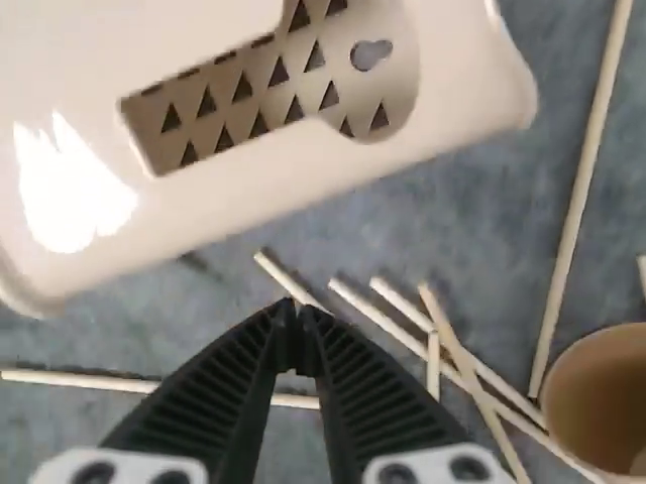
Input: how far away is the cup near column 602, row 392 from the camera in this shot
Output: approximately 22.0cm
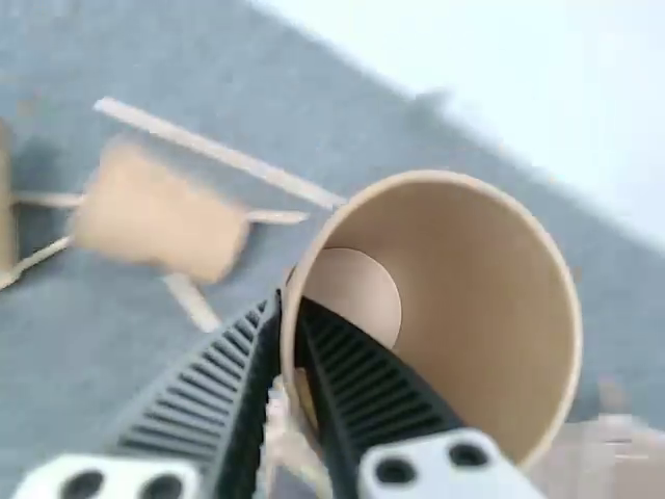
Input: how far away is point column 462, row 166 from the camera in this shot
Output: approximately 38.8cm
